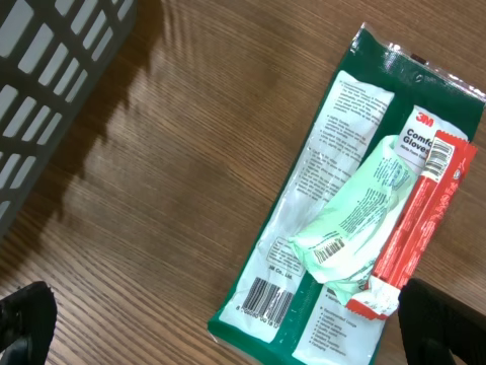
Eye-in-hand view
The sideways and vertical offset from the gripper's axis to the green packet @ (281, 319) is 1.7 inches right and 5.8 inches down.
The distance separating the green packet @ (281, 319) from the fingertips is 7.7 inches.
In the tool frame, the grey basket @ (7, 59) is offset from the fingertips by 4.5 inches left, 2.2 inches up and 4.3 inches forward.
